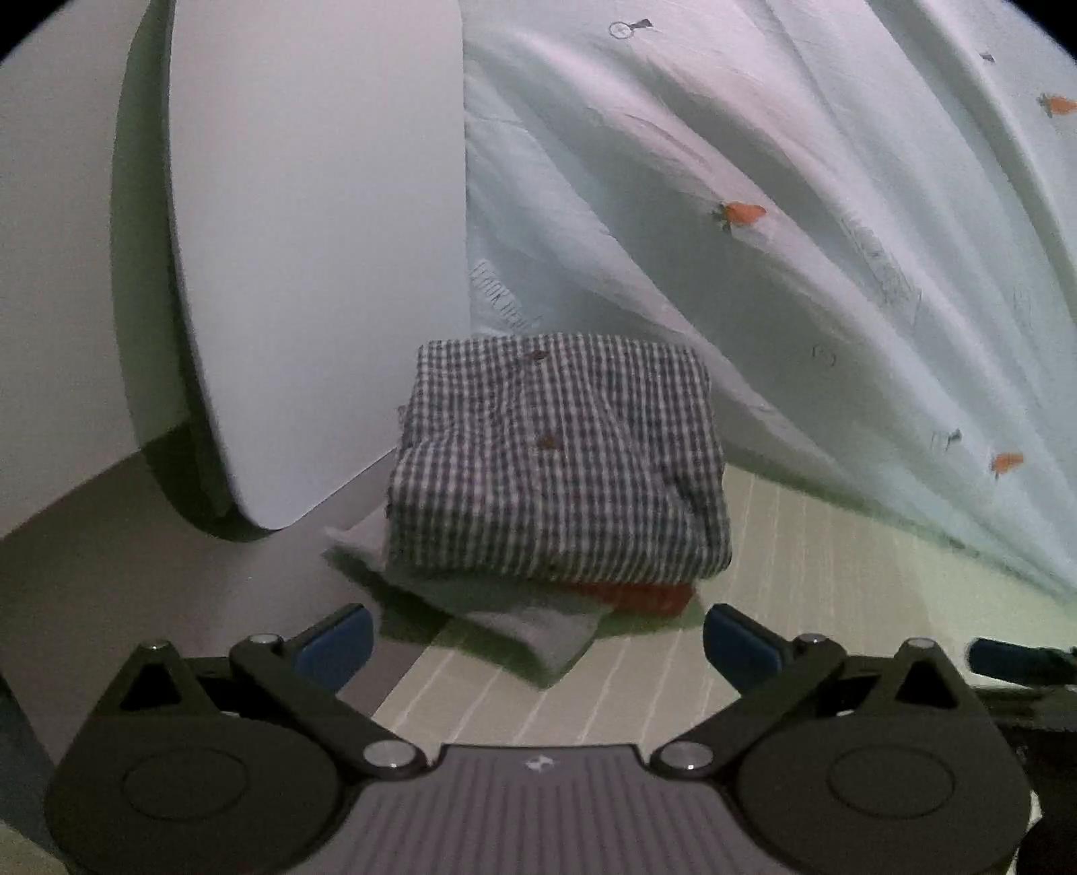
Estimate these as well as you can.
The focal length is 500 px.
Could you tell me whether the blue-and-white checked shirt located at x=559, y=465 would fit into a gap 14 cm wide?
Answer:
No
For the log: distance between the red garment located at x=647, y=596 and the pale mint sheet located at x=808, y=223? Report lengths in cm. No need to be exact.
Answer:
Somewhere around 40 cm.
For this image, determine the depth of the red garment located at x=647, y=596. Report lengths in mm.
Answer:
It's roughly 345 mm from the lens.
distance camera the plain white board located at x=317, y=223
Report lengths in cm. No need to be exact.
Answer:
Estimated at 35 cm.
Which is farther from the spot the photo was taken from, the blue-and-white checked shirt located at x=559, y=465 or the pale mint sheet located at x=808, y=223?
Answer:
The pale mint sheet, I'd say.
